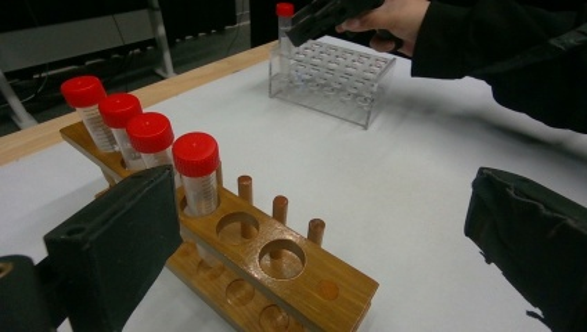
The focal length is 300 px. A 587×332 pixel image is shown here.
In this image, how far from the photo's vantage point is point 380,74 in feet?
1.200

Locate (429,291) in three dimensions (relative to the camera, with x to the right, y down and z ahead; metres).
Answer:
(0.105, 0.096, 0.230)

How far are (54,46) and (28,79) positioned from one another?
0.489 meters

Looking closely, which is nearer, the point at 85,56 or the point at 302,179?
the point at 302,179

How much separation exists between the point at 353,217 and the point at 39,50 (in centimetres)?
168.8

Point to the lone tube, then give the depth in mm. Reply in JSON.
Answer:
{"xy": [284, 21], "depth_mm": 377}

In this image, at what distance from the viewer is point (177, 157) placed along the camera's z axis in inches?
5.31

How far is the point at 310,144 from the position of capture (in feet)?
1.207

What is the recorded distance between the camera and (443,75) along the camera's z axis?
37.7 centimetres

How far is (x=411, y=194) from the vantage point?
0.311 m

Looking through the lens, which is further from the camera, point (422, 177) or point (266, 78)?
point (266, 78)

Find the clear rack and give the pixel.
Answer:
(331,76)

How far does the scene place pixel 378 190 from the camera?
0.314 m

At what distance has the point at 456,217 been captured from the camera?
28.8cm

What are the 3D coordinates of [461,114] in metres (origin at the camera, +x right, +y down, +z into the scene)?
(0.250, -0.078, 0.446)

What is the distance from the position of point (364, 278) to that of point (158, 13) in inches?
72.39

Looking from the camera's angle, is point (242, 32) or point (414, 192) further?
point (242, 32)

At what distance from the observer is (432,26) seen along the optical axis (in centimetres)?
35.1

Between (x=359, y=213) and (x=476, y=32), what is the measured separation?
24.3cm

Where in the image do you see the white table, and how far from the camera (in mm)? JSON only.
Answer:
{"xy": [388, 180], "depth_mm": 326}
